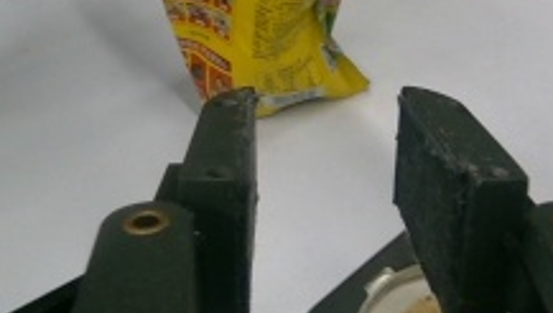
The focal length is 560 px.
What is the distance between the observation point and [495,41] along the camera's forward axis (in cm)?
32.9

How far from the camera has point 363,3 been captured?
1.216 ft

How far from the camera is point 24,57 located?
1.314ft

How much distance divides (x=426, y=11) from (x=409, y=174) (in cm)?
28.6

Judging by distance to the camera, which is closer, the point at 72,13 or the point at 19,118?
the point at 19,118

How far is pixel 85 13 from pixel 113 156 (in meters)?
0.15

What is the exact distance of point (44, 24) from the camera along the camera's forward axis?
0.42 metres

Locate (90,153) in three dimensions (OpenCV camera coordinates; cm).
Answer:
(-11.2, -0.2, 33.6)

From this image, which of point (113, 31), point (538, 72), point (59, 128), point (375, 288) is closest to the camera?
point (375, 288)

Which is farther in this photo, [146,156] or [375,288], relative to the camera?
[146,156]

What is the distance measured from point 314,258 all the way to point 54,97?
21.2 cm

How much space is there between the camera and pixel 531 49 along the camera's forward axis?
1.052ft

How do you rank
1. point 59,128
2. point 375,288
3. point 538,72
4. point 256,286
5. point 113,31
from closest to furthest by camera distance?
point 375,288 < point 256,286 < point 538,72 < point 59,128 < point 113,31

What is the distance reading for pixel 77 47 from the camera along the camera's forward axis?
396mm

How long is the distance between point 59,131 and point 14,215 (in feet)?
0.20

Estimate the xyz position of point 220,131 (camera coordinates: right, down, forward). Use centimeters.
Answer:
(-0.9, -0.4, 9.1)

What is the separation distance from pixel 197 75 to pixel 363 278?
0.17 meters

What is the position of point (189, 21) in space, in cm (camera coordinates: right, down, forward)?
(-4.6, -7.3, 29.2)

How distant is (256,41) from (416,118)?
0.598 feet

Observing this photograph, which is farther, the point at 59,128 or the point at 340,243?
the point at 59,128

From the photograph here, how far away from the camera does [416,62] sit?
0.33 m

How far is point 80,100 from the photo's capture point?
0.36 metres

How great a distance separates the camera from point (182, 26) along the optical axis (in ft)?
0.97
